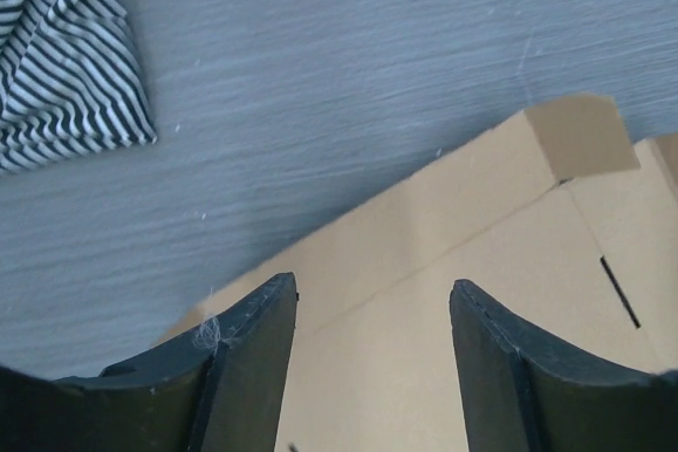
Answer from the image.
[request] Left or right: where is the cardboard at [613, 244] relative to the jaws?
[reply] Pretty sure it's right.
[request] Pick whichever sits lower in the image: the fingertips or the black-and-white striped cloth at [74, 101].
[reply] The fingertips are lower in the image.
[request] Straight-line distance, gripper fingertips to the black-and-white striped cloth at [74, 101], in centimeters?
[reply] Around 30.5cm to the black-and-white striped cloth at [74, 101].
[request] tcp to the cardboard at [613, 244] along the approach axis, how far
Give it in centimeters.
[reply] 11.4cm along the approach axis.
